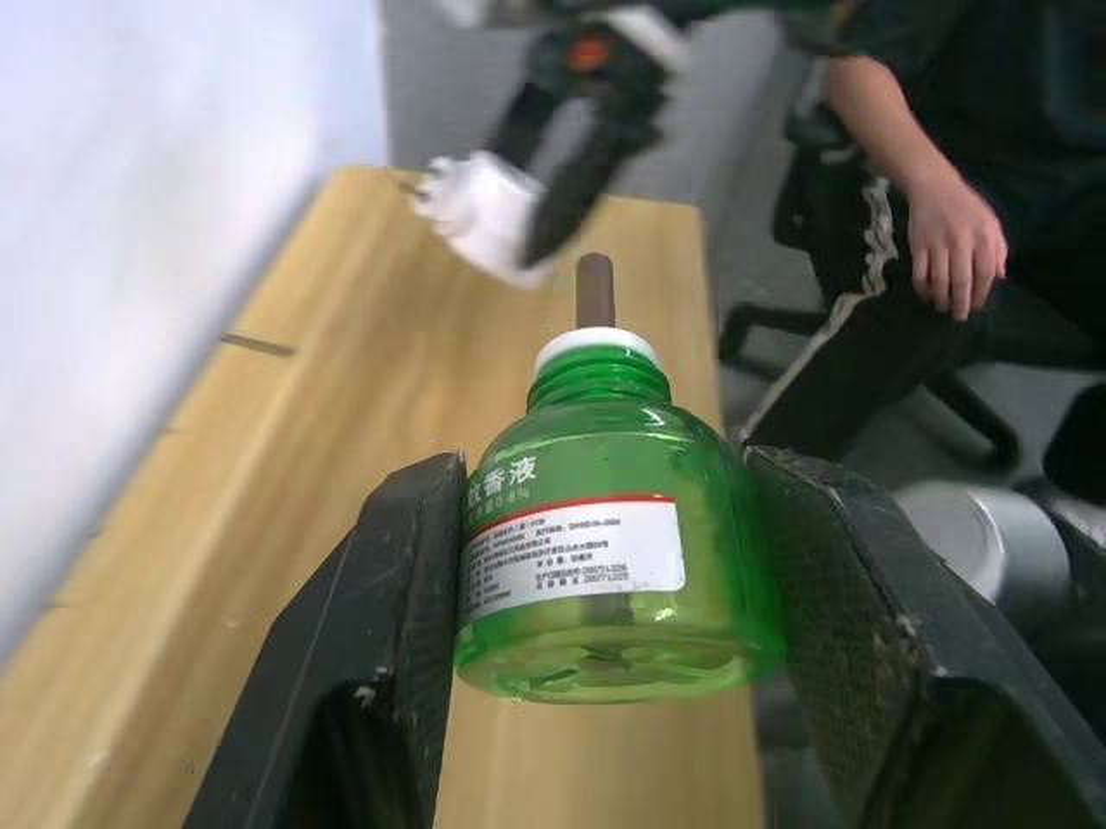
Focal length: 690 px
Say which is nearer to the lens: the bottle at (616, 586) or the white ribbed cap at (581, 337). bottle
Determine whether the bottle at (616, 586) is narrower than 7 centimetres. yes
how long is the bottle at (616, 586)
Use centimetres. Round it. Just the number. 5
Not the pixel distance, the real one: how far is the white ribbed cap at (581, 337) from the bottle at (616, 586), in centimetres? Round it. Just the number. 4
